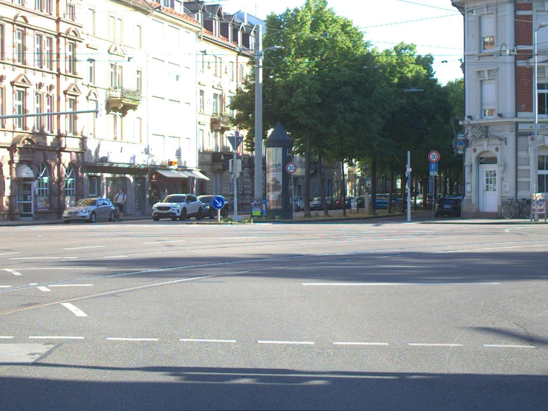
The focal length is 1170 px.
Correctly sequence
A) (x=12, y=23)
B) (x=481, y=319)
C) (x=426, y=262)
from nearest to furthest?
(x=481, y=319) → (x=426, y=262) → (x=12, y=23)

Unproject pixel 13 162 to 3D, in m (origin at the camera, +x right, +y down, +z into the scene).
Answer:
(-14.82, -2.44, 66.56)

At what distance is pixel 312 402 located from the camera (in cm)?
814

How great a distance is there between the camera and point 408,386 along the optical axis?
347 inches

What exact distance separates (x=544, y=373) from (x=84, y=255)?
1523 cm

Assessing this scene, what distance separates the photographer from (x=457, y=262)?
851 inches

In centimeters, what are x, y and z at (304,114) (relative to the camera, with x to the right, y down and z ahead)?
(177, -523, 6764)

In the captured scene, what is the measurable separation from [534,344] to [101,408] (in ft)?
16.6

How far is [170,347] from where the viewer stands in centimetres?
1050

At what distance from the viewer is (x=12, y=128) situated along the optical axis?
218 ft

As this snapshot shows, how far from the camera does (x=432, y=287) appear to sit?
16.8 m

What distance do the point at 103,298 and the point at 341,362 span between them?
18.6ft

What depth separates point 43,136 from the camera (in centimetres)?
6906

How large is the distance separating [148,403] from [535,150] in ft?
170

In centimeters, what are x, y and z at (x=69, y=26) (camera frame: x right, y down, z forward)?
(-1283, -1115, 7337)

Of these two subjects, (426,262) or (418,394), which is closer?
(418,394)

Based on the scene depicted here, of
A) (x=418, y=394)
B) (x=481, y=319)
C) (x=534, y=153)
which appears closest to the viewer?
(x=418, y=394)

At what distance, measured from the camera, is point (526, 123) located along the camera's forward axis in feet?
189

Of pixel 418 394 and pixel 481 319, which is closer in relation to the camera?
pixel 418 394

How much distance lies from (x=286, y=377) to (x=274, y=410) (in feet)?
4.07

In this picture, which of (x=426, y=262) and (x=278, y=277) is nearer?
(x=278, y=277)

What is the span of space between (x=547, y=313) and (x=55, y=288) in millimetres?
6568

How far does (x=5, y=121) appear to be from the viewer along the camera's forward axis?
65602mm
